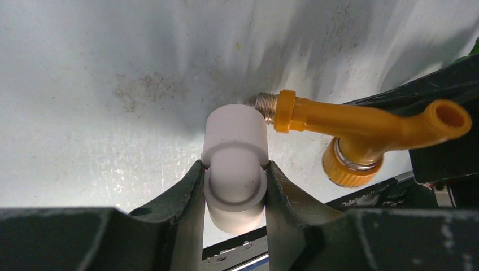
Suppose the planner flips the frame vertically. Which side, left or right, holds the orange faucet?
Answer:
Right.
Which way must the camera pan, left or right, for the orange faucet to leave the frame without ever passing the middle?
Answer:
Left.
